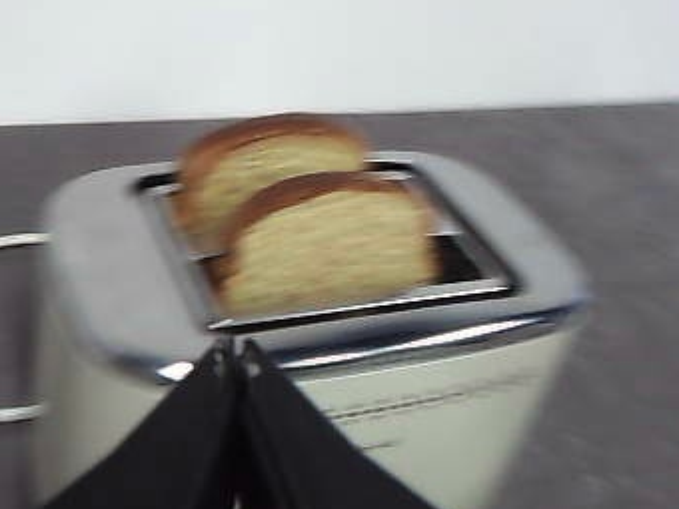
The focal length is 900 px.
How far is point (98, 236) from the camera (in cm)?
40.7
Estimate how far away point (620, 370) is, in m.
0.663
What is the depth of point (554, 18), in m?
0.996
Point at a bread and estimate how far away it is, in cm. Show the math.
Position in the image: (320, 240)
Edge pixels: (225, 252), (433, 225)
Apparent span = sqrt((433 - 225)^2 + (252 - 225)^2) = 210 px
Actual span ≈ 9.4 cm
Distance = focal length * actual span / apparent span = 900 * 9.4 / 210 = 40.3 cm
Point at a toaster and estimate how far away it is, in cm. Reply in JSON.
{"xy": [434, 374], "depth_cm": 39.0}
